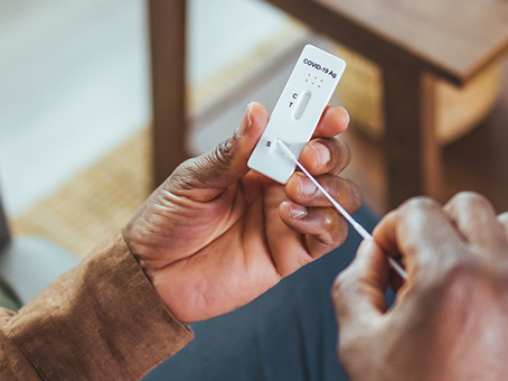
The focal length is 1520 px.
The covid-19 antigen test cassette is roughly 0.9 inches across.
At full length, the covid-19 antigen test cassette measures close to 2.6 inches.
